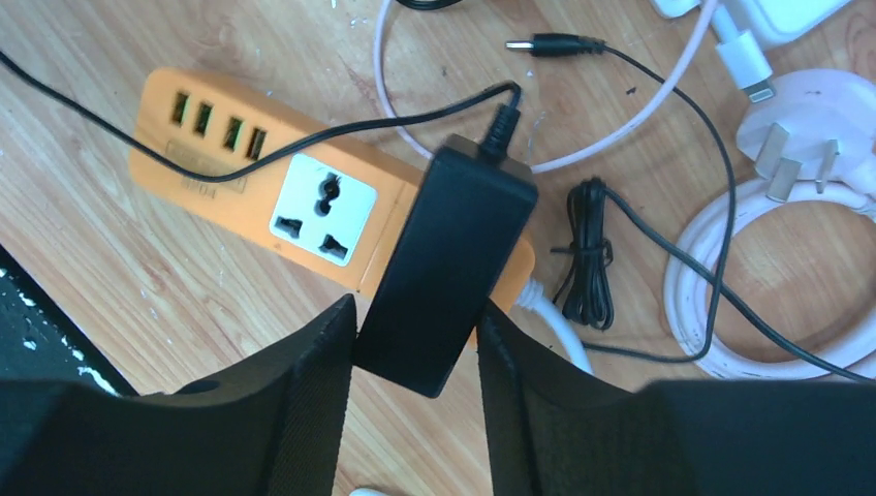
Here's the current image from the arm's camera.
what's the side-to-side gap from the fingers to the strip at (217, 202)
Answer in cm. left 7.8 cm
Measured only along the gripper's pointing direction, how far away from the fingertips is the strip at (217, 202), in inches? about 1.6 in
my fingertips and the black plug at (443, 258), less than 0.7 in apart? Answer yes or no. no
